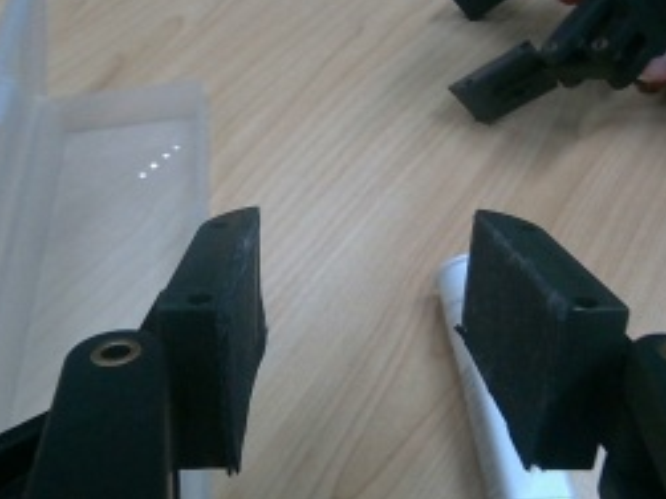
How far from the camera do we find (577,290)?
0.255 ft

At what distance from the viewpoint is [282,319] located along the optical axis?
21.0 cm

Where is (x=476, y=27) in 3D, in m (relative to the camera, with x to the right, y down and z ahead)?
(0.077, -0.119, 0.309)

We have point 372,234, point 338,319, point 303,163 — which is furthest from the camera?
point 303,163

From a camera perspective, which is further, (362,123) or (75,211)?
(362,123)

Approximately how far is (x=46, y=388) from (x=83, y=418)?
15.7cm

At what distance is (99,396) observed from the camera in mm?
63

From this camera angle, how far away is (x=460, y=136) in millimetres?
261

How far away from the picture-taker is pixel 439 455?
0.181 metres

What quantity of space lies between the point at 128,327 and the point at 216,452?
0.467 ft

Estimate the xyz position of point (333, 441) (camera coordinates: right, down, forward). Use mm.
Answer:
(0, 61, 184)

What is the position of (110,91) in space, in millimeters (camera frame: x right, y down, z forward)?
(-104, -73, 263)

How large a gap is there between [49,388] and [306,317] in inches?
3.64

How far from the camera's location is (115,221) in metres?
0.237

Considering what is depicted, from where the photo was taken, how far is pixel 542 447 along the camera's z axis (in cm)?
8.1

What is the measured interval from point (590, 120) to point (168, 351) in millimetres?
248

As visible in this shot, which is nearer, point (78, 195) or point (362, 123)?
point (78, 195)

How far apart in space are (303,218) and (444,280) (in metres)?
0.068

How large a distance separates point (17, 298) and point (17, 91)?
0.075 meters

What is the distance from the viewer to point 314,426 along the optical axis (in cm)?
18.7

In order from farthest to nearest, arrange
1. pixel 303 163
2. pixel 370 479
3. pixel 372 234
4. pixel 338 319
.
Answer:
1. pixel 303 163
2. pixel 372 234
3. pixel 338 319
4. pixel 370 479

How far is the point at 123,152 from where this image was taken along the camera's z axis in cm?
26.0

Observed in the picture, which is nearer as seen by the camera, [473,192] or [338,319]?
[338,319]
